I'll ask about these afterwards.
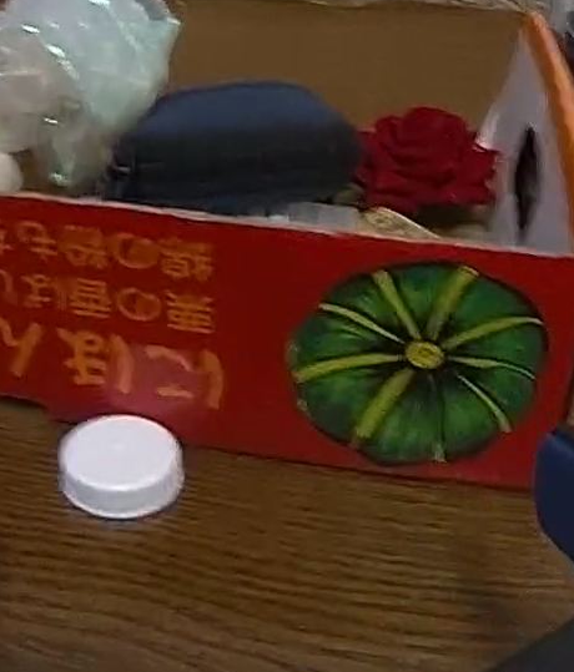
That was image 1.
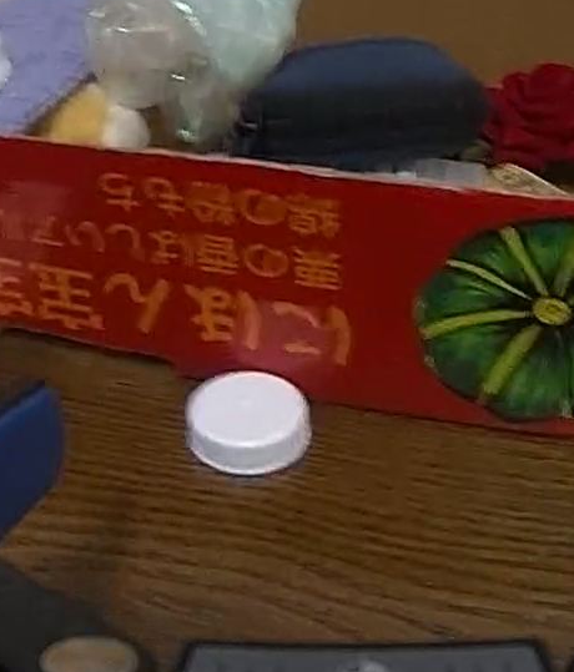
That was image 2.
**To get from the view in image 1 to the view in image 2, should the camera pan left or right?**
left

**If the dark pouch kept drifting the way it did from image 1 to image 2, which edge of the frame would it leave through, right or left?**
right

